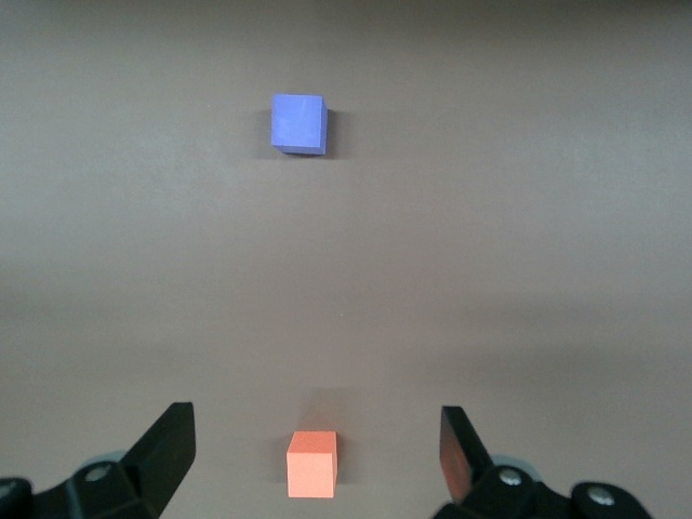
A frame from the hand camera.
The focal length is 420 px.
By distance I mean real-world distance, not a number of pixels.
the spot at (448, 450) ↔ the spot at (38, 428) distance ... 718 millimetres
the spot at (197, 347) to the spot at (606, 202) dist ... 590 millimetres
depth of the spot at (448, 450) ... 137 millimetres
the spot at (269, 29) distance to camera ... 541 millimetres
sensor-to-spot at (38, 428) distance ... 620 millimetres
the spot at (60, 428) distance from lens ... 618 millimetres
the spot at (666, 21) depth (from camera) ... 517 millimetres
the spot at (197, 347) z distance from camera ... 594 millimetres
